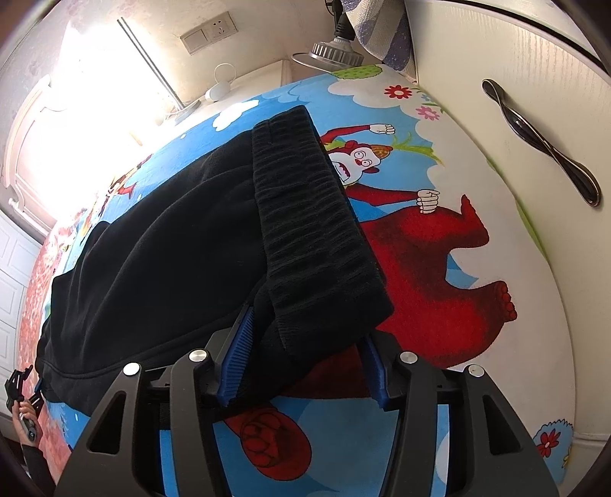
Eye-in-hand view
How far is the ribbed waistband located at (309,229) from where the picture was taken?
[A] 113 millimeters
[B] 176 millimeters
Answer: [A]
what is distance of pixel (209,202) to the camera
[A] 324 millimeters
[B] 148 millimeters
Answer: [B]
what is distance of the cartoon-print bedsheet located at (477,237) to the camera
[A] 124 millimeters
[B] 73 millimeters
Answer: [A]
I'd like the distance from the camera to the black pants located at (179,249).
[A] 58 millimeters
[B] 148 millimeters
[C] 37 millimeters
[D] 93 millimeters
Answer: [B]
Please estimate how far the cartoon-print bedsheet located at (477,237) lies from pixel (411,81).
[A] 390 millimeters
[B] 264 millimeters
Answer: [B]
